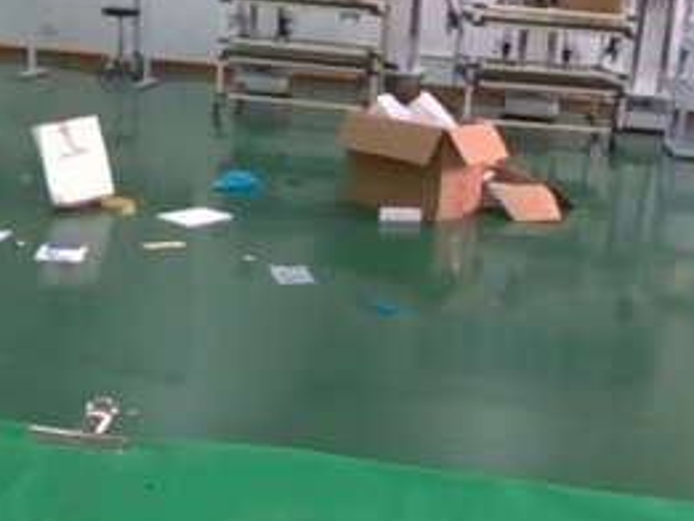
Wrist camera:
- For this image, is the camera closer to pixel (559, 304) or not, when compared with pixel (352, 30)?
- yep
- Which is closest to the camera between the glossy green floor at (594, 314) and pixel (83, 450)? Answer in a sentence.
- Between the glossy green floor at (594, 314) and pixel (83, 450), the one more in the foreground is pixel (83, 450).
- Is pixel (6, 240) out past 8.6 m from the camera?
- nope
